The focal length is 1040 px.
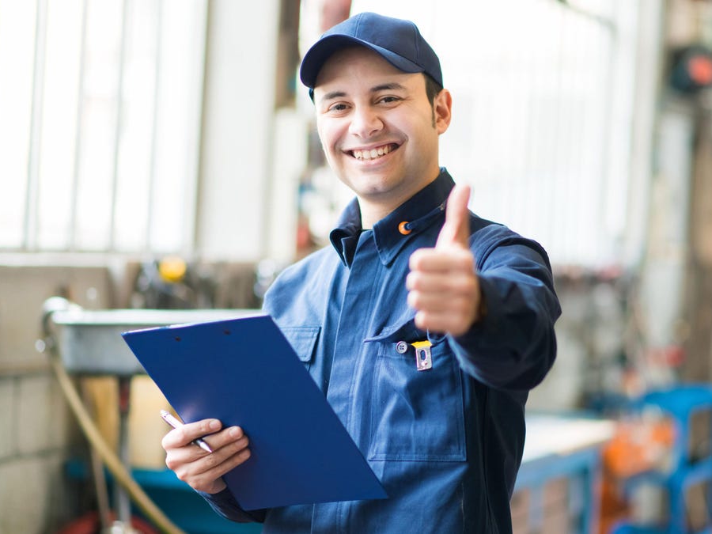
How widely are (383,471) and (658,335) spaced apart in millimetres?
5203

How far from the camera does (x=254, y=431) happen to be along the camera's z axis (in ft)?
4.43

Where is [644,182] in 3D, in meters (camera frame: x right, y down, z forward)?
(1.69, -0.50, 6.05)

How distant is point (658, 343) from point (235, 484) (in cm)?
513

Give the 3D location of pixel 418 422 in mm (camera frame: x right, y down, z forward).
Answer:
(79, 197, 1317)

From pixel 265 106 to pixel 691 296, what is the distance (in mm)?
3928

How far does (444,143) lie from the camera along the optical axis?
4840 mm

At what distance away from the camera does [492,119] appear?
517cm

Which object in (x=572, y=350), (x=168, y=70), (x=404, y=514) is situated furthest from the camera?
(x=572, y=350)

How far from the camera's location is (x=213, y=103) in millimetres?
3608

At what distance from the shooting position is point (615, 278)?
544cm

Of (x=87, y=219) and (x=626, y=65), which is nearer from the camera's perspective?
(x=87, y=219)

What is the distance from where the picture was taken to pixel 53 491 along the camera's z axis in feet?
9.45

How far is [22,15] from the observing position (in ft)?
9.55

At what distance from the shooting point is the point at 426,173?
1451 millimetres

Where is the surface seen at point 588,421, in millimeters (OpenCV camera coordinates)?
(995, 659, 4416)

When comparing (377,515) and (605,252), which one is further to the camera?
(605,252)

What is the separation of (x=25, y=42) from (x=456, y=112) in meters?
2.39

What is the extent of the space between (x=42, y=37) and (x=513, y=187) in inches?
115

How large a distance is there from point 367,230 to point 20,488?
170 cm

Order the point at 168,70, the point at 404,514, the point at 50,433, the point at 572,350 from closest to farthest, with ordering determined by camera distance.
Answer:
the point at 404,514 → the point at 50,433 → the point at 168,70 → the point at 572,350

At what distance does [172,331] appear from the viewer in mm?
1255

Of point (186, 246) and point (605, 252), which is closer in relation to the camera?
point (186, 246)
